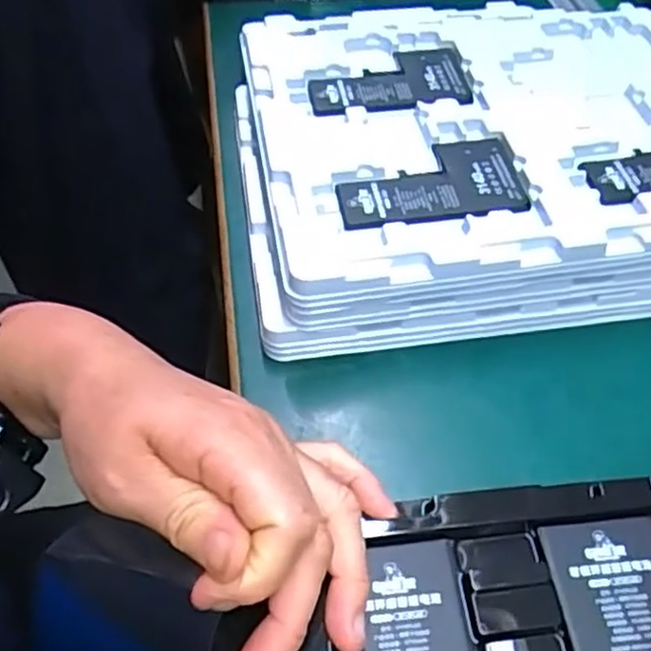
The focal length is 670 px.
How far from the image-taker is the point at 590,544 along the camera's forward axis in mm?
267

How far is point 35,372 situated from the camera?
0.28 metres

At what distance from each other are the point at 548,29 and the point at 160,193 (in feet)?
1.25

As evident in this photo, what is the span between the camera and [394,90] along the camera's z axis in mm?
399

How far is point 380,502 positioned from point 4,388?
0.17 metres

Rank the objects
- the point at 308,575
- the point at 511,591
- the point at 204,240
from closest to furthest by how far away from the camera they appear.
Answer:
the point at 308,575 < the point at 511,591 < the point at 204,240

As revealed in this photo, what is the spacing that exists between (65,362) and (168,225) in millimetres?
455

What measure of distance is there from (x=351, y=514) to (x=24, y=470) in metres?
0.15

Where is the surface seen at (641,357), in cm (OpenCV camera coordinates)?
(16.5, 1.7, 34.3)

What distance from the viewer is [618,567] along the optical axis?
26.2 centimetres

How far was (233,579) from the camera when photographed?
0.715ft

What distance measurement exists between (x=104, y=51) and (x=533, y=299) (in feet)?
1.42

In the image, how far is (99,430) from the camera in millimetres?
240

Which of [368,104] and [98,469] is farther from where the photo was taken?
[368,104]

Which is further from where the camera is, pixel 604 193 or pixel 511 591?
pixel 604 193

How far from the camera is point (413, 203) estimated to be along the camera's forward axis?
340 millimetres

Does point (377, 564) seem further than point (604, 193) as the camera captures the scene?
No

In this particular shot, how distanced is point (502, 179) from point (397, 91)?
95 millimetres

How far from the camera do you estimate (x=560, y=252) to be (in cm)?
31.7

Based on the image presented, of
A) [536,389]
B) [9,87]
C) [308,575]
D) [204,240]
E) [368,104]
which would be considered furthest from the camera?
[204,240]

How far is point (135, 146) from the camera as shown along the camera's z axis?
61.7 centimetres

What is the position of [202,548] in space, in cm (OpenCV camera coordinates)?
(-4.1, 7.4, 22.4)

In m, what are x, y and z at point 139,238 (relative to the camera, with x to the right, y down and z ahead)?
(-0.196, -0.091, 0.727)
